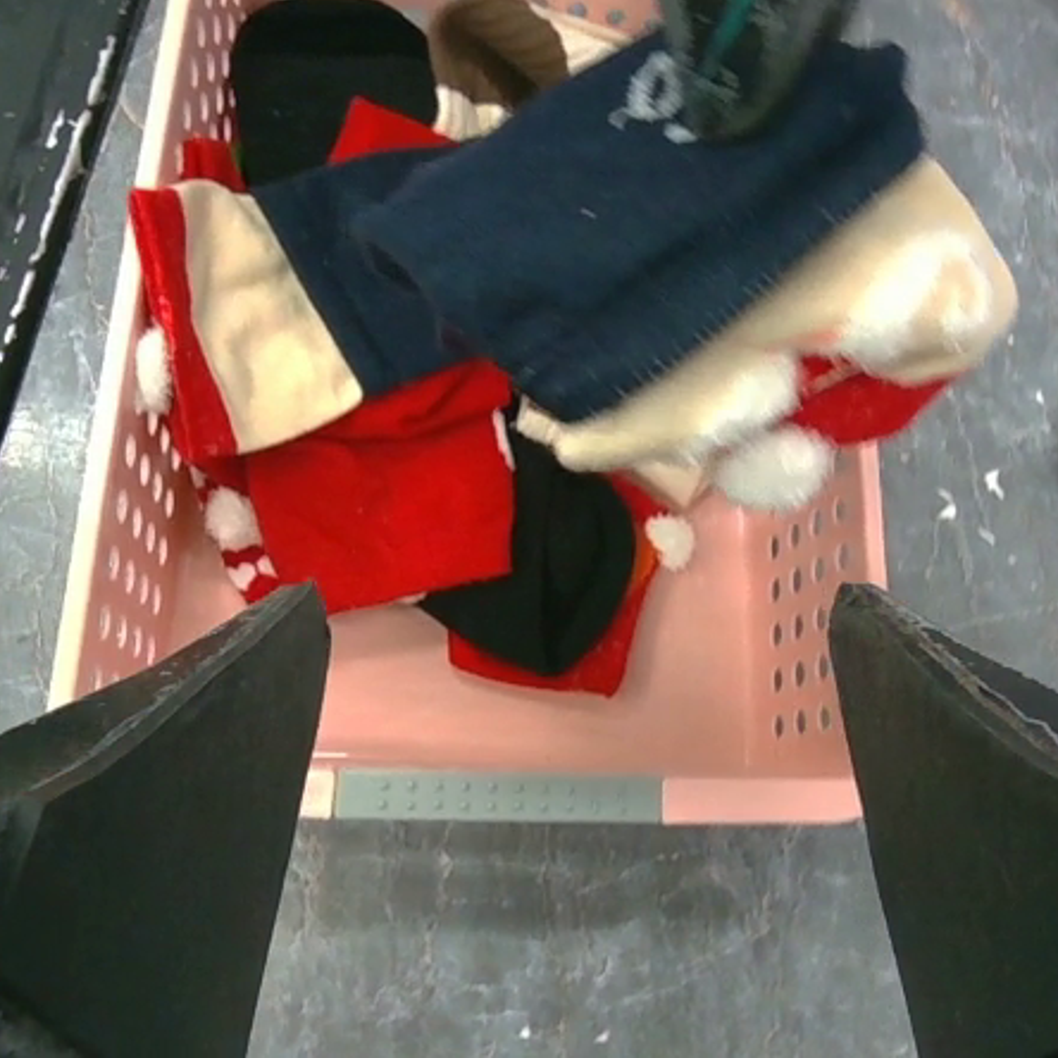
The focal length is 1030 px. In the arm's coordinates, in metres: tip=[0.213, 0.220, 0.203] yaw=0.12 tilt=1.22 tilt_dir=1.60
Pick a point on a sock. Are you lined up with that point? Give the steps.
Sock: pixel (330, 46)
Where the gripper would land if lowered straight down: (439, 727)
Error right in the image ~ -0.051 m
Error up in the image ~ 0.233 m
Image right, in the arm's axes = (cos(yaw), sin(yaw)) = (cos(0.12), sin(0.12)) = (0.993, 0.120)
Image up, in the arm's axes = (-sin(yaw), cos(yaw)) = (-0.120, 0.993)
Move = error right * image right + error up * image up = -0.051 * (0.993, 0.120) + 0.233 * (-0.120, 0.993) = (-0.079, 0.225) m
Target = tip + move = (0.213, 0.220) + (-0.079, 0.225) = (0.134, 0.445) m
Length of the move = sqrt((-0.079)**2 + 0.225**2) = 0.238 m
Lined up (within 0.02 m)? 0.238 >= 0.02, so no
